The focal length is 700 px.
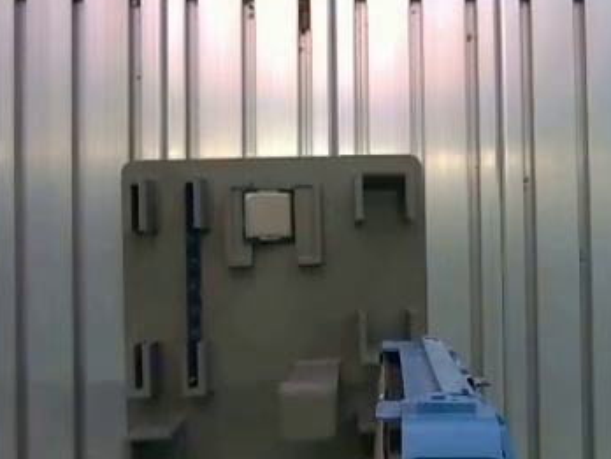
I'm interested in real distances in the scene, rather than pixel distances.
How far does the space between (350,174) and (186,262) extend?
126mm

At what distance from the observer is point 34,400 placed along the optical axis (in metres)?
0.50

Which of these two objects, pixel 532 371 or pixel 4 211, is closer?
pixel 532 371

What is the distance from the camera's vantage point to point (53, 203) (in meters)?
0.51

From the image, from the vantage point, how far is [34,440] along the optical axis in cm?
50.2

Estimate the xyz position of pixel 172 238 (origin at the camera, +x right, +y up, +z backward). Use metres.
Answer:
(-0.089, -0.006, -0.493)

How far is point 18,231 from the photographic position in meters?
0.51

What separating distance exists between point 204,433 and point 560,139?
1.069 feet

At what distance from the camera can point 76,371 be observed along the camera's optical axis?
0.50 m

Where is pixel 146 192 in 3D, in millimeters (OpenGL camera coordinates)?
(-104, 24, -482)

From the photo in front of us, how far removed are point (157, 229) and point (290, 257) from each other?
0.307 feet

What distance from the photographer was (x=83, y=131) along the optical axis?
512mm

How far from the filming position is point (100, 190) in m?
0.51

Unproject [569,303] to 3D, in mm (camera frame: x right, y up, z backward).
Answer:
(189, -53, -478)

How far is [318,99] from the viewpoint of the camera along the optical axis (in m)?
0.50

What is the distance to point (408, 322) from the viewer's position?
1.558 feet

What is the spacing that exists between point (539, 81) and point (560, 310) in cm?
16.6

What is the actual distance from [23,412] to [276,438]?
17.6 cm

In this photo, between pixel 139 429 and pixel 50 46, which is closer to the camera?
pixel 139 429

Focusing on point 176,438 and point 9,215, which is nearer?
point 176,438

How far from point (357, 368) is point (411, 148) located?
6.28 inches
